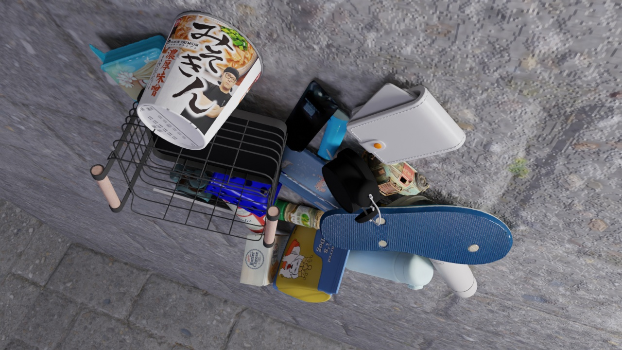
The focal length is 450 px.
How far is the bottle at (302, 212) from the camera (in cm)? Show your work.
Edge pixels: (274, 204), (322, 215)
Physical span parallel to the image plane ≈ 9.9 cm
Span in the image = √((322 - 274)² + (215 - 204)²) = 49 px
Distance = focal length × physical span / span in the image = 450 × 9.9 / 49 = 90.9 cm
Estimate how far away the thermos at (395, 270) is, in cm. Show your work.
Edge pixels: (349, 252), (432, 277)
Physical span parallel to the image plane ≈ 17.2 cm
Span in the image = √((432 - 349)² + (277 - 252)²) = 87 px
Distance = focal length × physical span / span in the image = 450 × 17.2 / 87 = 89.0 cm
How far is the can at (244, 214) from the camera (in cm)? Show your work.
Edge pixels: (224, 201), (265, 216)
Physical span parallel to the image plane ≈ 9.0 cm
Span in the image = √((265 - 224)² + (216 - 201)²) = 44 px
Distance = focal length × physical span / span in the image = 450 × 9.0 / 44 = 92.0 cm
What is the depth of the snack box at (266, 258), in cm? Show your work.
Edge pixels: (262, 235), (253, 285)
Physical span parallel to the image plane ≈ 11.6 cm
Span in the image = √((262 - 253)² + (285 - 235)²) = 51 px
Distance = focal length × physical span / span in the image = 450 × 11.6 / 51 = 102.4 cm
